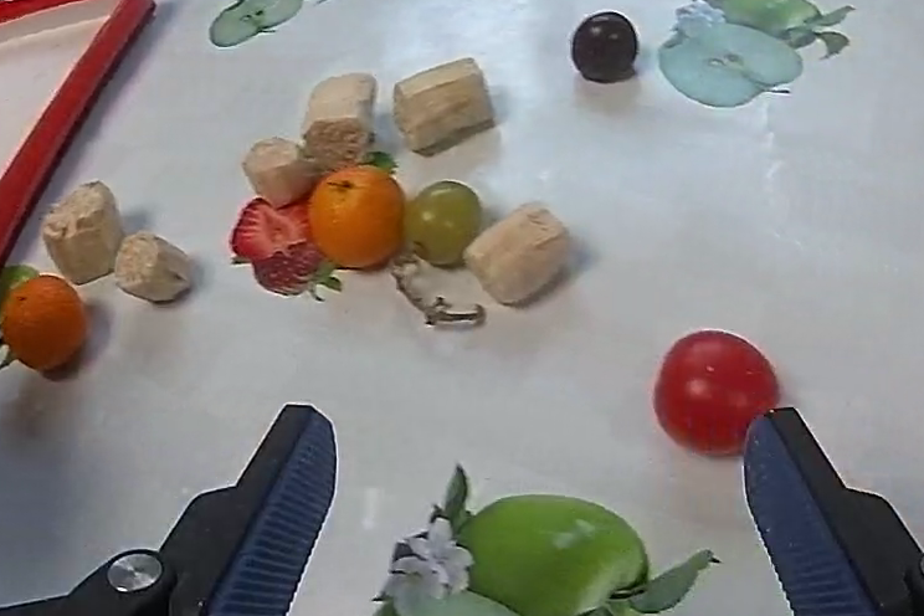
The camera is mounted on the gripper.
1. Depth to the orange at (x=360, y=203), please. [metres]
0.245 m.
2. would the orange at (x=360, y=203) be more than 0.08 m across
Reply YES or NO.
NO.
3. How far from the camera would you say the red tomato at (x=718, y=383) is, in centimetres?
18.3 cm.
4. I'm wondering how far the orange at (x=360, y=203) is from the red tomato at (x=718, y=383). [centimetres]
12.8 cm.
